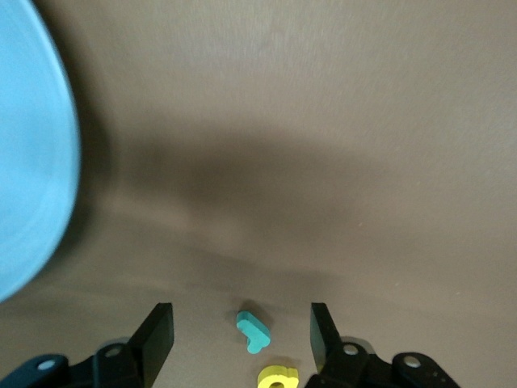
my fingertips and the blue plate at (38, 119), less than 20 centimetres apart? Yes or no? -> yes
